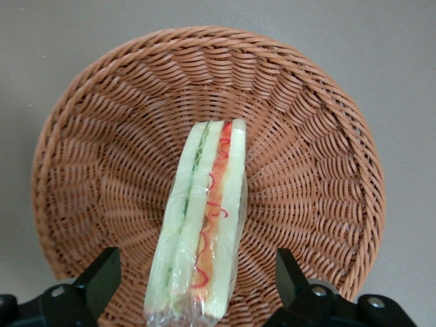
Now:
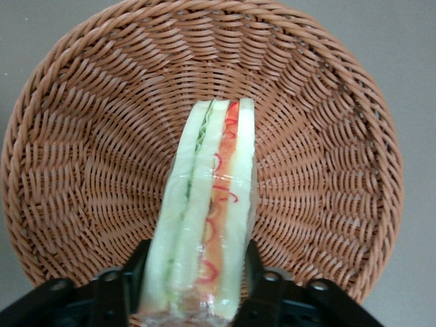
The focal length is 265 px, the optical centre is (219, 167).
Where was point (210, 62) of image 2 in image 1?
[206, 86]
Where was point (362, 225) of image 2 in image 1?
[350, 230]
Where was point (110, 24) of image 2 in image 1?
[115, 64]
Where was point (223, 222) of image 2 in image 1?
[213, 235]
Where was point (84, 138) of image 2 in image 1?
[99, 158]
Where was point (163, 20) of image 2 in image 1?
[160, 56]
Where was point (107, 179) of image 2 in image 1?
[121, 194]
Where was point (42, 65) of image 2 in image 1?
[60, 102]
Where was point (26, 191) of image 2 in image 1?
[52, 208]
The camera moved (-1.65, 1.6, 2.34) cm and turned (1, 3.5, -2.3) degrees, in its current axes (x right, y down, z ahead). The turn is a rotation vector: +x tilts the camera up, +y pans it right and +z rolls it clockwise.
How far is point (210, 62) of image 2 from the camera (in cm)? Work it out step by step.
In image 1: (206, 86)
Lens distortion: small
Corrected for the turn = (206, 86) rotated by (-1, -3.5, 2.3) degrees = (193, 90)
Shift in y = 90 - 62 = 28 px
Pixels from centre = 90 - 167 = -77 px
Depth = (focal length * move down - pixels from centre * move ahead) / shift = (265 * 1.6 - (-77) * 2.34) / 28 = (424 - (-180.18)) / 28 = 604.18 / 28 = 21.6 cm
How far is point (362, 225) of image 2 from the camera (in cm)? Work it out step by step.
In image 1: (350, 230)
Lens distortion: small
Corrected for the turn = (350, 230) rotated by (-1, -3.5, 2.3) degrees = (328, 238)
Shift in x = 328 - 362 = -34 px
Pixels from centre = 328 - 219 = 109 px
Depth = (focal length * move right - pixels from centre * move ahead) / shift = (265 * (-1.65) - 109 * 2.34) / (-34) = (-437.25 - 255.06) / (-34) = -692.31 / (-34) = 20.4 cm
